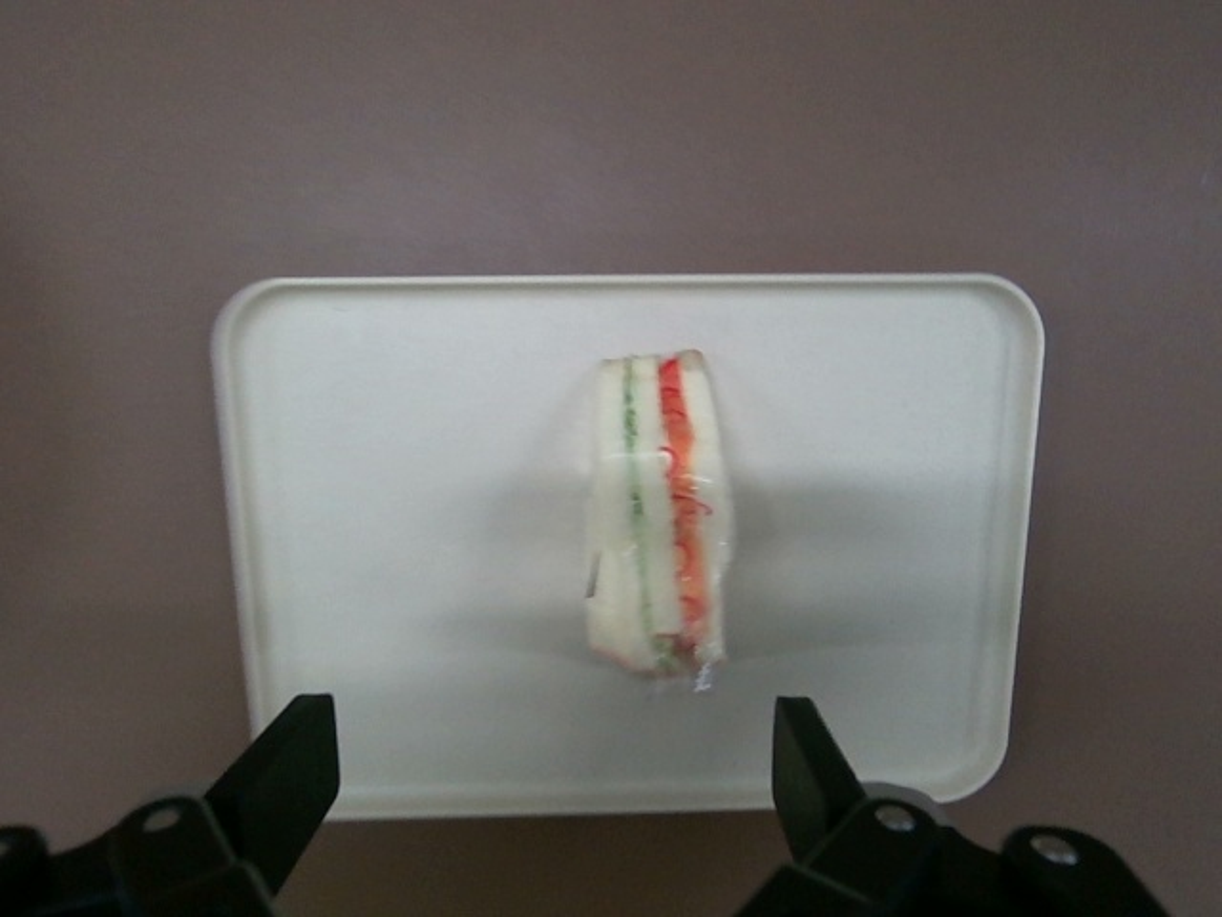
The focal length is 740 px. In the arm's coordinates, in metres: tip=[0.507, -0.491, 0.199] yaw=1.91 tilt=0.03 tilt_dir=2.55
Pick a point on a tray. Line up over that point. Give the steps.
Tray: at (405, 419)
Going straight down, the gripper lands at: (578, 519)
Gap right in the image ≈ -0.078 m
Gap up in the image ≈ 0.049 m
Image right, in the arm's axes = (cos(yaw), sin(yaw)) = (cos(1.91), sin(1.91)) = (-0.333, 0.943)
Image up, in the arm's axes = (-sin(yaw), cos(yaw)) = (-0.943, -0.333)
Move = gap right × image right + gap up × image up = -0.078 × (-0.333, 0.943) + 0.049 × (-0.943, -0.333) = (-0.020, -0.090) m
Goal = tip + move = (0.507, -0.491) + (-0.020, -0.090) = (0.487, -0.581) m
Length of the move = √((-0.020)² + (-0.090)²) = 0.092 m
Already lined up (within 0.02 m)? 0.092 ≥ 0.02, so no
